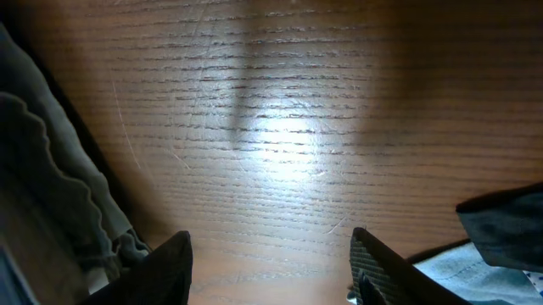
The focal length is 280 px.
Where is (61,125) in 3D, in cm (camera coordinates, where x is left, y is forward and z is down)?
(8.6, 11.3, -1.1)

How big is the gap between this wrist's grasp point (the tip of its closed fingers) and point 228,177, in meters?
0.040

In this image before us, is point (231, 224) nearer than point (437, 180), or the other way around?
point (437, 180)

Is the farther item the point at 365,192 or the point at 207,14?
the point at 365,192

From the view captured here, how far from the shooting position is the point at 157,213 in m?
0.146

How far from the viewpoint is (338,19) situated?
0.255 feet

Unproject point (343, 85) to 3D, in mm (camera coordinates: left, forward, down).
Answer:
(-24, 90, -22)

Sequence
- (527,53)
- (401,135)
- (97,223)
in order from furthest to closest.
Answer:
(97,223)
(401,135)
(527,53)

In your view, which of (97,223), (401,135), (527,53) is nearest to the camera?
(527,53)

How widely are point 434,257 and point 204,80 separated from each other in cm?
13.5

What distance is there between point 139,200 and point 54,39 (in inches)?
3.16

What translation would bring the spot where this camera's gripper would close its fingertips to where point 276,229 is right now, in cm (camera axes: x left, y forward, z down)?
(-0.4, 4.6, 0.5)

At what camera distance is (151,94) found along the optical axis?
0.332 feet

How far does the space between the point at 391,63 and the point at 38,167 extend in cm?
14.1

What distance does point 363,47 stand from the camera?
3.21 inches

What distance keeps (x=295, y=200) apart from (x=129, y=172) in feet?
0.259

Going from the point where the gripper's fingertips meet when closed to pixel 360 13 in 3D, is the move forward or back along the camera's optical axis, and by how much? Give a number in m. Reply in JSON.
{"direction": "back", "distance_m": 0.019}

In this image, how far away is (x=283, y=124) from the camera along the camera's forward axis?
10.2cm

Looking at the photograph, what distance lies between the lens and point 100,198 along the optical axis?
0.132m

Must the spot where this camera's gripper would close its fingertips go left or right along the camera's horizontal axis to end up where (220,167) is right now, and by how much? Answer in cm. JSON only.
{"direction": "left", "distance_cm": 2.1}

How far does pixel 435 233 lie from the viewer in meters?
0.127

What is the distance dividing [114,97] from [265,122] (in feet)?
0.192

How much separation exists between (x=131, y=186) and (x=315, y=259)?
105mm

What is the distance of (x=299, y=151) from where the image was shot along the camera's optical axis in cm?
10.8

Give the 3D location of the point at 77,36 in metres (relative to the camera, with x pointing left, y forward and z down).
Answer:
(0.064, 0.091, -0.038)

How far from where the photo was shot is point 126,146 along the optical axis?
0.392ft

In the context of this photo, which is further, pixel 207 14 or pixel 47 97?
pixel 47 97
